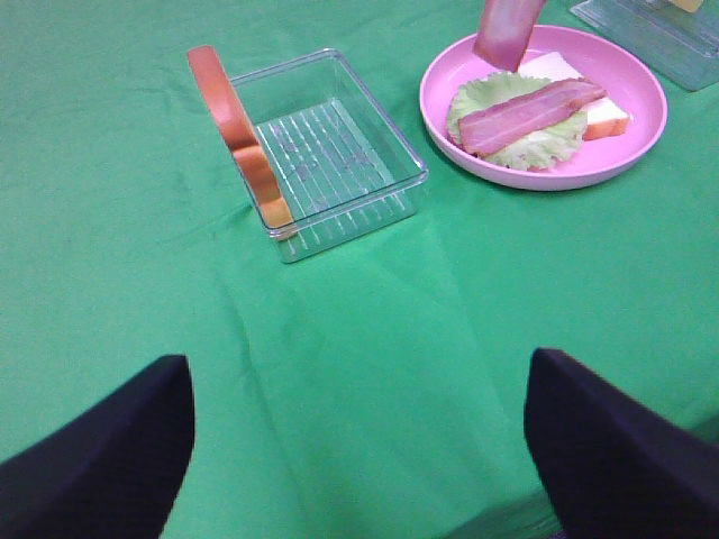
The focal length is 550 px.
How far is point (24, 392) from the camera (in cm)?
38.7
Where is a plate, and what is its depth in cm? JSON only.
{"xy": [598, 58], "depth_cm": 54.0}
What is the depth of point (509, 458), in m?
0.338
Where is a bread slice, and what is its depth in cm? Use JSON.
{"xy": [608, 120], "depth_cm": 48.2}
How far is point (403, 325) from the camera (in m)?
0.398
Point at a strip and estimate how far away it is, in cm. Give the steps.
Position in the image: (492, 128)
Opposite edges: (462, 141), (596, 84)
Size in the image = √((596 − 462)² + (141 − 84)²) = 146 px
Real size ≈ 13.1 cm
Distance = focal length × real size / size in the image = 550 × 13.1 / 146 = 49.3 cm
